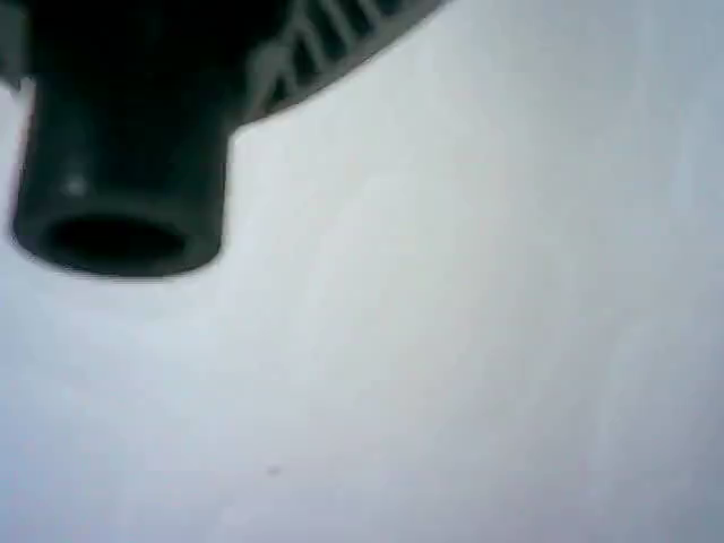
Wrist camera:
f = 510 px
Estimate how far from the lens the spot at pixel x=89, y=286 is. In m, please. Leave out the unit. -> 0.241
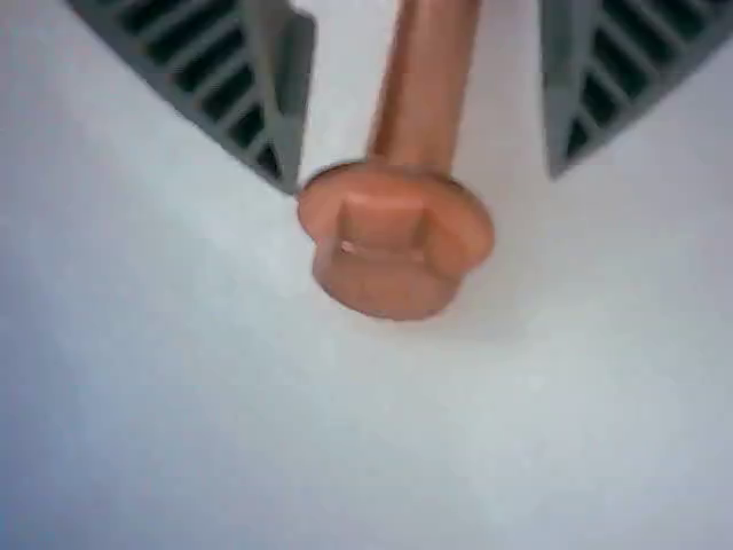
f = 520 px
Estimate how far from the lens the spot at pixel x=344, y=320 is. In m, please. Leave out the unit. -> 0.155
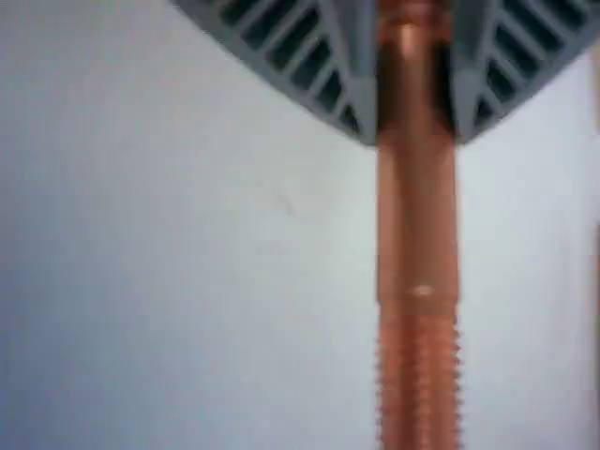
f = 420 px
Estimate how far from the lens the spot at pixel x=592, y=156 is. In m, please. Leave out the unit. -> 0.125
